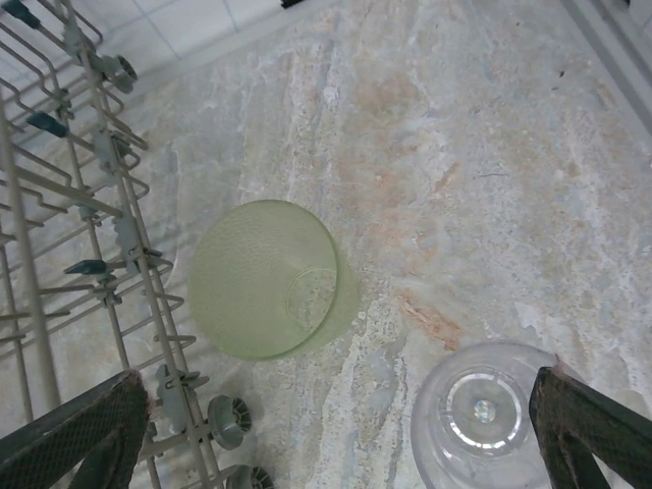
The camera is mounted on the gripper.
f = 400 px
If the gripper's lateral error is its position minus the pale green translucent plastic tumbler's, with leftward positive in the camera view, is that error negative or positive? negative
Assuming grippers parked at each side edge of the image and the closer one picks things up, will the left gripper pick up the rack at (66,106)? yes
If this photo were rotated 90 degrees counterclockwise, would the rack at (66,106) end up nearer the top or bottom? bottom
